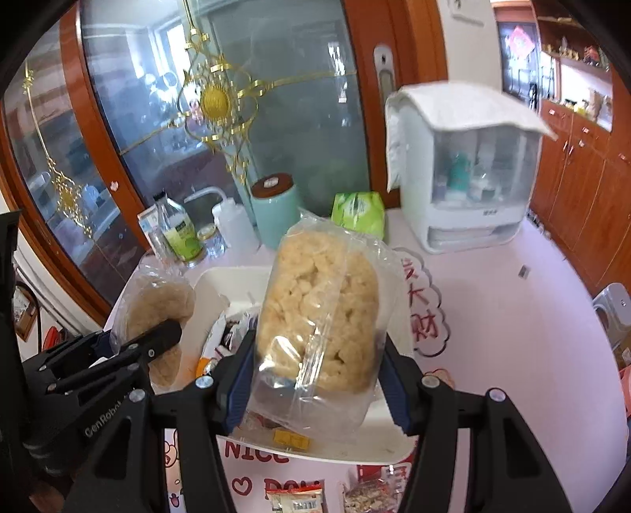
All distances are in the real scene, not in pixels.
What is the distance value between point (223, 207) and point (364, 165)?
0.324m

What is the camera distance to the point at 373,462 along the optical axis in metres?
0.155

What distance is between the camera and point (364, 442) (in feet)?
0.751

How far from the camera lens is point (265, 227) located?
1.550ft

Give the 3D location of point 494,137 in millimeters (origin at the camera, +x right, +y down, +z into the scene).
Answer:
(279, -210, 255)

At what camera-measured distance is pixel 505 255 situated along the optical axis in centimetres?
37.7

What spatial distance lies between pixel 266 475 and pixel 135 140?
0.704 m

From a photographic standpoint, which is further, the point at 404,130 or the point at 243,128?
the point at 243,128

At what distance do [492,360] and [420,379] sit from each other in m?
0.292

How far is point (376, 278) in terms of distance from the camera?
0.108 meters

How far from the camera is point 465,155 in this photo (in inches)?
11.34

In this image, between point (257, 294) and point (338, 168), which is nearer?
point (257, 294)

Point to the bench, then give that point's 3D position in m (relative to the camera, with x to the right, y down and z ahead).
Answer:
(513, 316), at (0.322, 0.073, 0.292)

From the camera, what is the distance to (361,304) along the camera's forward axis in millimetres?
103

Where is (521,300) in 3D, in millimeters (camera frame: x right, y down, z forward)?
(356, 51, 304)

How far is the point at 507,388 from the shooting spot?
0.224 metres

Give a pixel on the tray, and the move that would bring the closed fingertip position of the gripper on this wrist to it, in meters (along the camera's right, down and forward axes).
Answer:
[221, 284], offset (-0.163, -0.014, 0.260)

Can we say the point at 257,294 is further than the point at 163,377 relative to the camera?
Yes

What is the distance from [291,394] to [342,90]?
0.507 m
